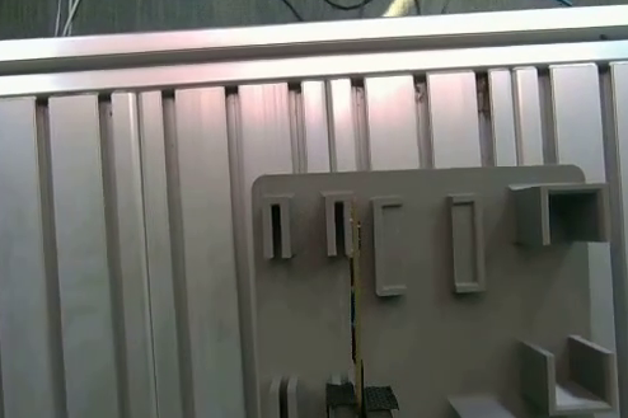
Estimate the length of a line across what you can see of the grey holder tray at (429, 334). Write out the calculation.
Real size ≈ 20.9 cm
Edge pixels: (252, 316), (589, 305)
Apparent size = sqrt((589 - 252)^2 + (316 - 305)^2) = 337 px
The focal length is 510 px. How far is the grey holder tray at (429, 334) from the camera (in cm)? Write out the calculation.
Distance from the camera = focal length * real size / apparent size = 510 * 20.9 / 337 = 31.6 cm
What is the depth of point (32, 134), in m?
0.313
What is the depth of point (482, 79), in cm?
32.2
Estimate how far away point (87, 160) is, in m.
0.313
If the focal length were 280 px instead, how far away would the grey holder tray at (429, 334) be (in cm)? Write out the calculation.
Distance from the camera = focal length * real size / apparent size = 280 * 20.9 / 337 = 17.4 cm
